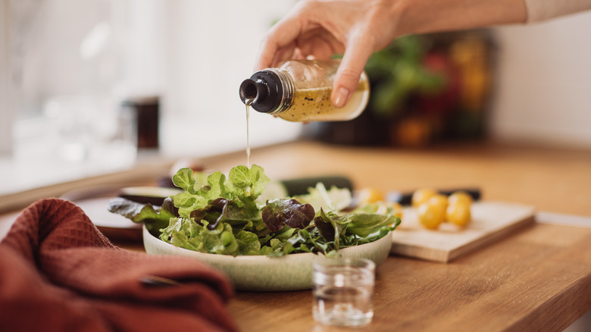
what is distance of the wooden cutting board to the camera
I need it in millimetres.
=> 1183 mm.
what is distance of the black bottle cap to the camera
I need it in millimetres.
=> 1032 mm.
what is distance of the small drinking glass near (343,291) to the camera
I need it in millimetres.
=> 875 mm.
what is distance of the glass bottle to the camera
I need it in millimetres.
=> 1107 mm.
